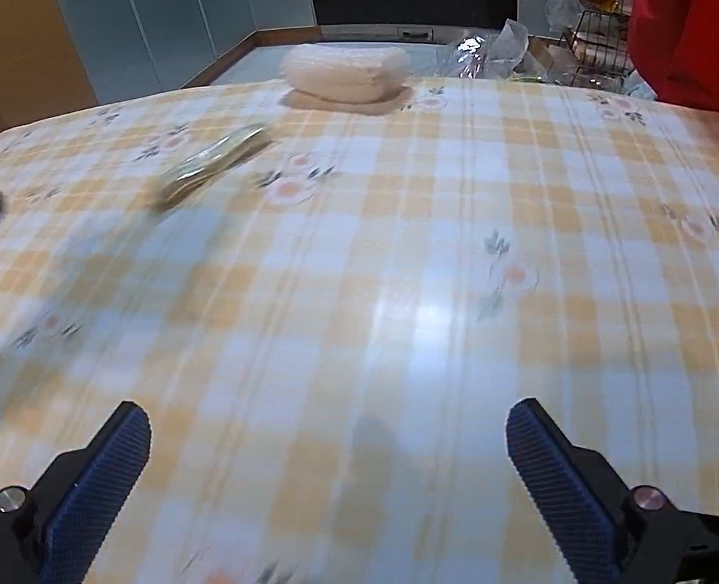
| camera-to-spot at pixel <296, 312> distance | 0.259 metres |
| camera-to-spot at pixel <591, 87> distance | 1.062 metres |
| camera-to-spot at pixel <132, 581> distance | 0.163 metres |
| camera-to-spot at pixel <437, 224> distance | 0.294 metres |
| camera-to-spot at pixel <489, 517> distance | 0.175 metres |
